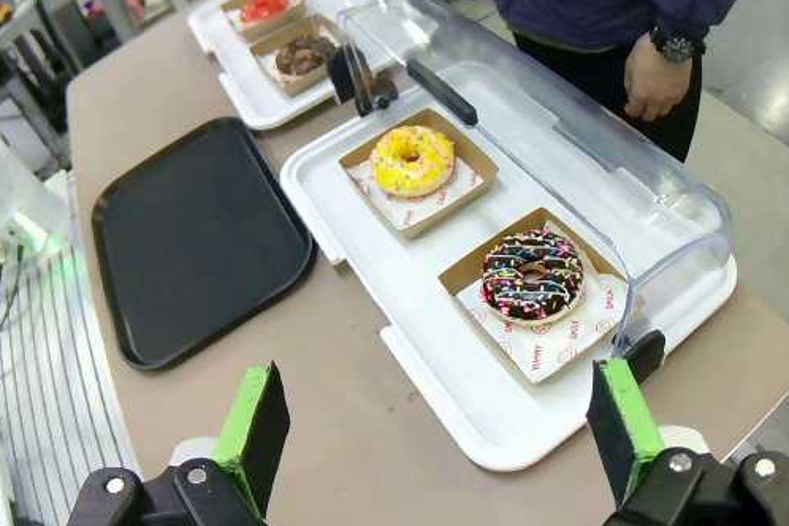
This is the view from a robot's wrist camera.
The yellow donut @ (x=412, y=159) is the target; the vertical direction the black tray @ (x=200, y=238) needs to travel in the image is up.
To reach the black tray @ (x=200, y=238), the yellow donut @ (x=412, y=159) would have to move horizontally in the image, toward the left.
